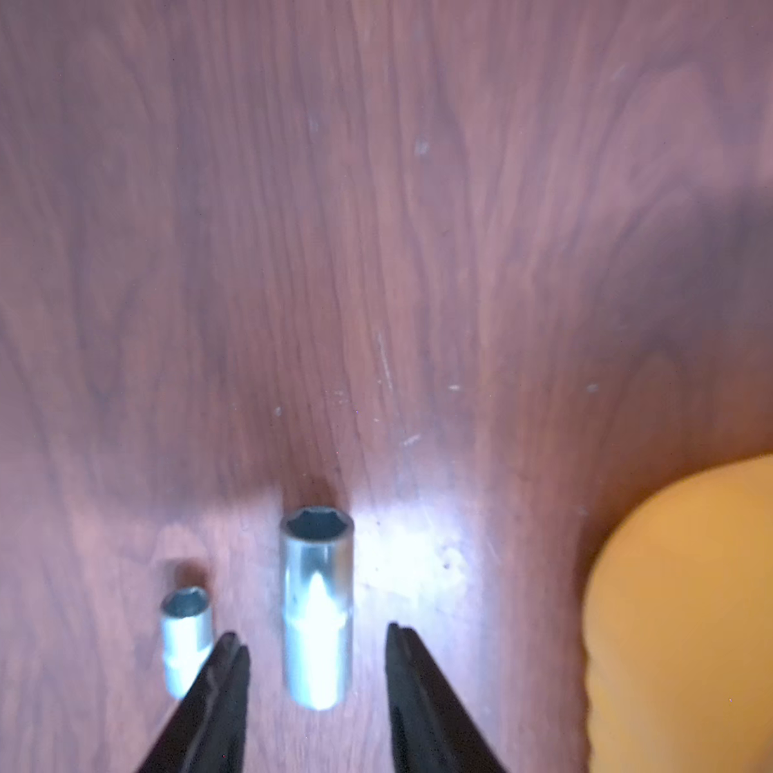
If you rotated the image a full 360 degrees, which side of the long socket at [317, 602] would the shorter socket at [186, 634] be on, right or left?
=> Left.
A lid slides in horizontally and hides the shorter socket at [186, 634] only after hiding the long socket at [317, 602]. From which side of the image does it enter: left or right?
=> Right.
